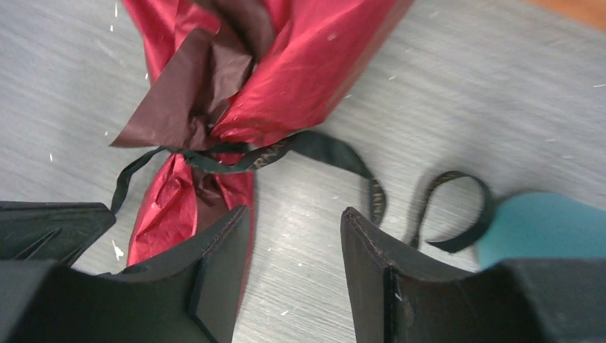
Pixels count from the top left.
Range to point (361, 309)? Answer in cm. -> Depth: 10.1 centimetres.
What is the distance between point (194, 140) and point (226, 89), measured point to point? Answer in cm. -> About 4.3 centimetres apart.
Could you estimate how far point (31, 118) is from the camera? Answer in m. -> Estimated at 0.317 metres.
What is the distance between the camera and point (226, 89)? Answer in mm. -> It's roughly 224 millimetres from the lens.
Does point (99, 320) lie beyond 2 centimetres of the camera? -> yep
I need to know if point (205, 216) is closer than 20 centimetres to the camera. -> nope
